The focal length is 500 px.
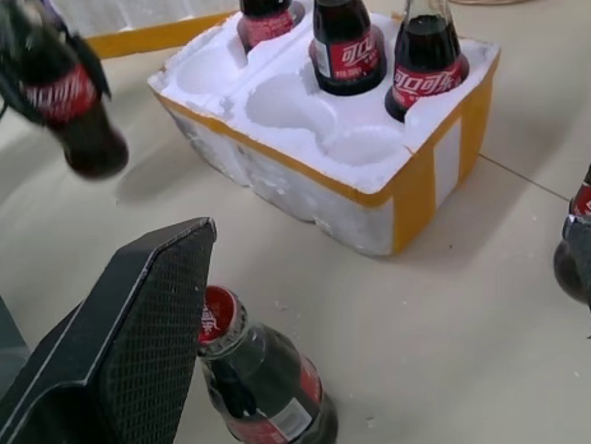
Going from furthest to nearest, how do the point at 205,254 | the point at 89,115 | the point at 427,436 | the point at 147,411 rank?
the point at 89,115 > the point at 427,436 > the point at 205,254 > the point at 147,411

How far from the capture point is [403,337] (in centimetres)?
36.3

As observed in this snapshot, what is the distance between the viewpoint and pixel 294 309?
39.2 centimetres

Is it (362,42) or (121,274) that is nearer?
(121,274)

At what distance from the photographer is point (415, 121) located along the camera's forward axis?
34.4 cm

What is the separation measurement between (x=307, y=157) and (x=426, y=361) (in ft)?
0.538

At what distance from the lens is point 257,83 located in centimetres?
41.2

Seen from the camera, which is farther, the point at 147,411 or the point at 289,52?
the point at 289,52

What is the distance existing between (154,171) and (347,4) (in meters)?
0.260

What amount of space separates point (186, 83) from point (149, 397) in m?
0.399

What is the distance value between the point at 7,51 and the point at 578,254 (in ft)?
1.329

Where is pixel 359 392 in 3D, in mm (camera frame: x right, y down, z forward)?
(44, 116, 346)

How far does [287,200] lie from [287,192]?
0.018 meters

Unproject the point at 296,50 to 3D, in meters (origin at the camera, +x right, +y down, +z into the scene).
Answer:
(0.001, -0.148, 0.431)

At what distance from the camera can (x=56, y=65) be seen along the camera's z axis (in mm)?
383

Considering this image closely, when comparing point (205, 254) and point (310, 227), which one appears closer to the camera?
point (205, 254)

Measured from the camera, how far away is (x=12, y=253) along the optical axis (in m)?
0.494

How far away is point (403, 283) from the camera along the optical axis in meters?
0.387

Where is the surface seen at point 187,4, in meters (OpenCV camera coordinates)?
(-0.131, -0.267, 0.611)

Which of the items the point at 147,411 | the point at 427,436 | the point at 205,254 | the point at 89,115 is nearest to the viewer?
the point at 147,411

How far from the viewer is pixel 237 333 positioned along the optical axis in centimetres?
20.1

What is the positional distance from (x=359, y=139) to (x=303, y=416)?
210mm

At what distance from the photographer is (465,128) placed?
0.376 metres
